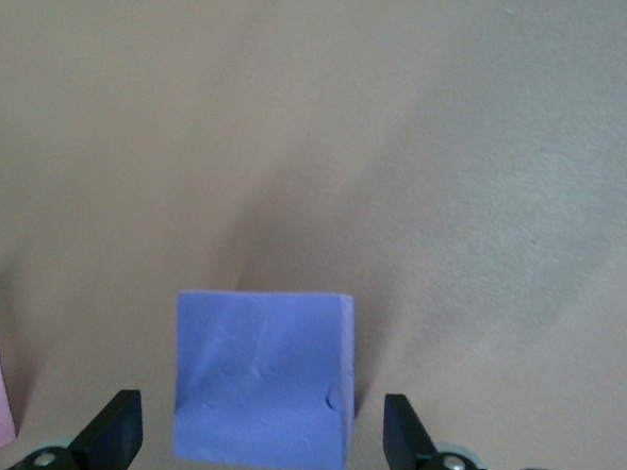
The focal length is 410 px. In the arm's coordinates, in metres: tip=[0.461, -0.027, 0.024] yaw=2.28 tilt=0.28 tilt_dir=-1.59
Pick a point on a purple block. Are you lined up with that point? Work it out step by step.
Purple block: pixel (263, 399)
Going straight down, the gripper lands at: (263, 415)
Error right in the image ≈ 0.007 m
Error up in the image ≈ 0.013 m
Image right, in the arm's axes = (cos(yaw), sin(yaw)) = (cos(2.28), sin(2.28)) = (-0.651, 0.759)
Image up, in the arm's axes = (-sin(yaw), cos(yaw)) = (-0.759, -0.651)
Move = error right × image right + error up × image up = 0.007 × (-0.651, 0.759) + 0.013 × (-0.759, -0.651) = (-0.014, -0.003) m
Target = tip + move = (0.461, -0.027) + (-0.014, -0.003) = (0.447, -0.030) m
Length of the move = √((-0.014)² + (-0.003)²) = 0.014 m
Lined up (within 0.02 m)? 0.014 < 0.02, so yes
